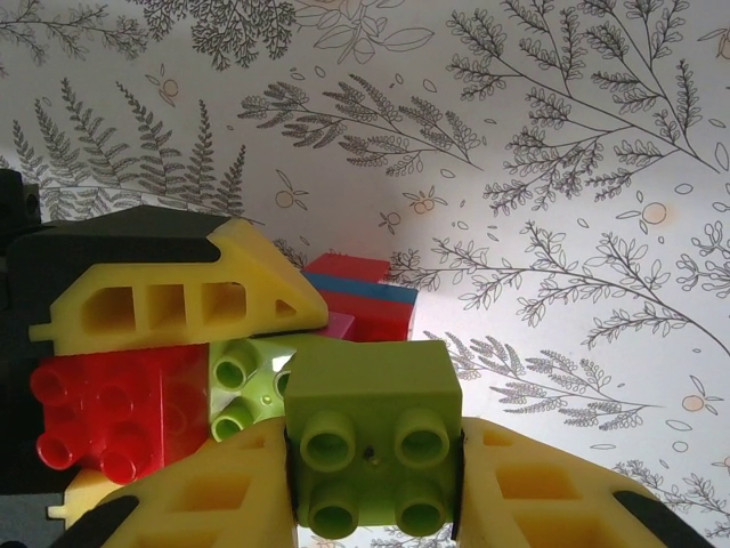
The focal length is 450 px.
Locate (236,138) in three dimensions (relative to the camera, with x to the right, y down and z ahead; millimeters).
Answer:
(-61, -63, 206)

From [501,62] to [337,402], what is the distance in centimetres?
15.9

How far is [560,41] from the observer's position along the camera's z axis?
0.174 m

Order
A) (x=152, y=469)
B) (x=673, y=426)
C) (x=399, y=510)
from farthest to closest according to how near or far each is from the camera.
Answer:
(x=673, y=426) → (x=152, y=469) → (x=399, y=510)

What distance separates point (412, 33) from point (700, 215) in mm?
140

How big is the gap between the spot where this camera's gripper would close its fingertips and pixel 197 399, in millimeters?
46

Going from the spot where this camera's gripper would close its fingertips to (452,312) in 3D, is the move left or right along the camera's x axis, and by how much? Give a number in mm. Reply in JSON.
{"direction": "right", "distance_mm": 38}

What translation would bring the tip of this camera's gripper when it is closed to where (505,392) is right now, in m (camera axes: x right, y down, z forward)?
(0.065, 0.021, 0.121)

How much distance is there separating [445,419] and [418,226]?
0.132 meters

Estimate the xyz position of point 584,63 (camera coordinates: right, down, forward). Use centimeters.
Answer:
(8.5, -8.3, 17.4)

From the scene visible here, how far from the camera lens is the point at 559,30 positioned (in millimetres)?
173

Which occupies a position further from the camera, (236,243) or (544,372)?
(544,372)

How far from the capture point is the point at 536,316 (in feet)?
0.664

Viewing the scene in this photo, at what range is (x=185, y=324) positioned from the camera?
4.04 inches

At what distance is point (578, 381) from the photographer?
206mm

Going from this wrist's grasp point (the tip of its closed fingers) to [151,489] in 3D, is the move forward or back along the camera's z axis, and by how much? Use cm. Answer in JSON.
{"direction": "back", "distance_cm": 2.9}

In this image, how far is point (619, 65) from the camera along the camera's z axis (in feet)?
0.565

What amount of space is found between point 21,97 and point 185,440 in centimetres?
21.4

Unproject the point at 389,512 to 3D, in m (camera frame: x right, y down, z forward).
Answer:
(0.004, 0.045, 0.083)

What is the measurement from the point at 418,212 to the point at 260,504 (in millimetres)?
156

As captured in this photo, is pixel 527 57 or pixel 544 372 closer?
pixel 527 57

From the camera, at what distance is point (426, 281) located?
20.7 centimetres

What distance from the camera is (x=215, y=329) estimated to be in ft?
0.347

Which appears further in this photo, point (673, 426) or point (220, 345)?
point (673, 426)

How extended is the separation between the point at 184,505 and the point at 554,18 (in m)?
0.198

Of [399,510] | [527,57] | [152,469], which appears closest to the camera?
[399,510]

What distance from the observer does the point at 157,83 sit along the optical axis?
20.6 cm
